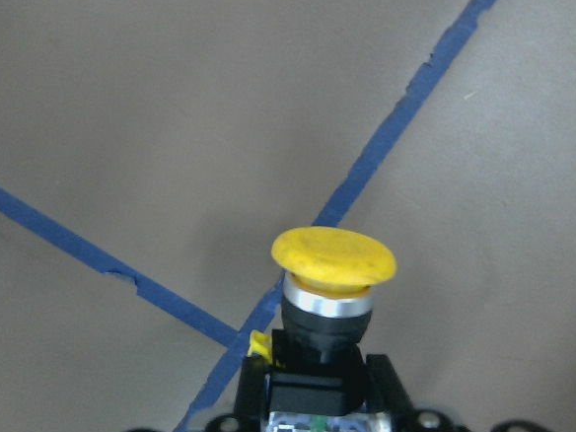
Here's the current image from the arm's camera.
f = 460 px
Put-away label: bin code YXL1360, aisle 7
Question: Please tell me the depth of pixel <488, 243> as seen from the camera.
Answer: The camera sees pixel <488, 243> at a depth of 20.5 cm.

Question: For this image, is pixel <308, 130> less than 9 cm away from the camera? (yes/no)
Answer: no

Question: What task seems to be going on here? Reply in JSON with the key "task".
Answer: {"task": "holding or picking up a yellow-topped object with a gripper over a flat surface"}

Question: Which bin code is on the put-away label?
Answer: YXL1360

Question: What distance separates the spot near <111, 100> from the camera?
Answer: The spot near <111, 100> appears at a camera distance of 19.2 cm.

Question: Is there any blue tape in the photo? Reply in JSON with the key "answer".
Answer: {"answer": "yes"}

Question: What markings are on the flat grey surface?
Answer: Blue lines that meet

Question: Where along the depth axis is the spot near <333, 262>, counting from the camera?
Answer: The spot near <333, 262> has a depth from the camera of 13.4 cm.

